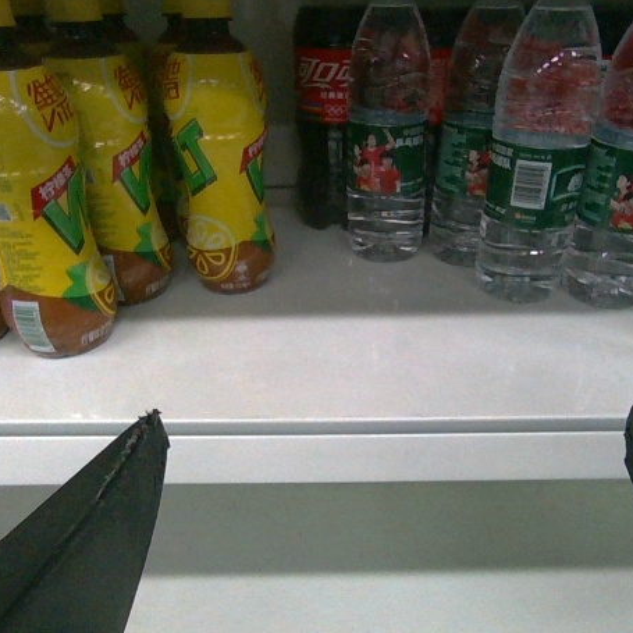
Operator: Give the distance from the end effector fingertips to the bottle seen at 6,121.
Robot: Something like 10.9 inches.
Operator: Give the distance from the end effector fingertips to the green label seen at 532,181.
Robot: Something like 12.3 inches.
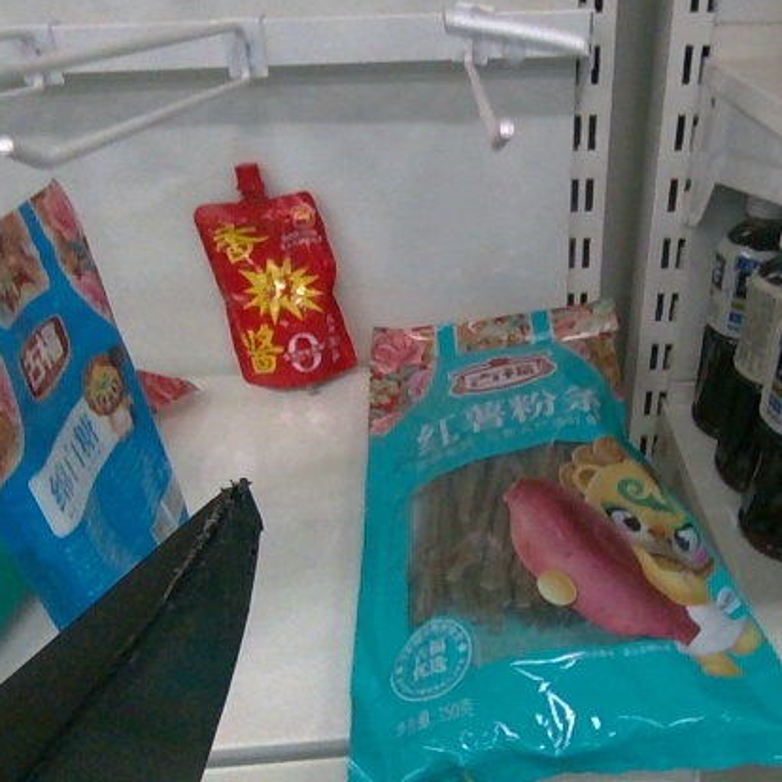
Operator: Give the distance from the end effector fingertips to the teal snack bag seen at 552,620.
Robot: Something like 11.1 inches.
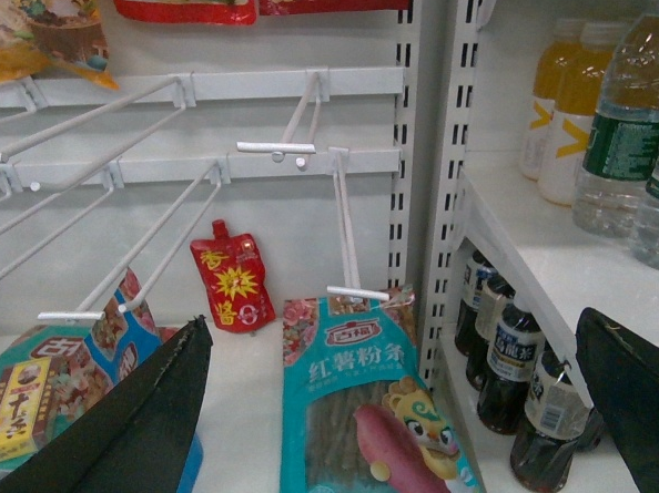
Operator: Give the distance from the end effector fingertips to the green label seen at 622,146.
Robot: Something like 15.1 inches.
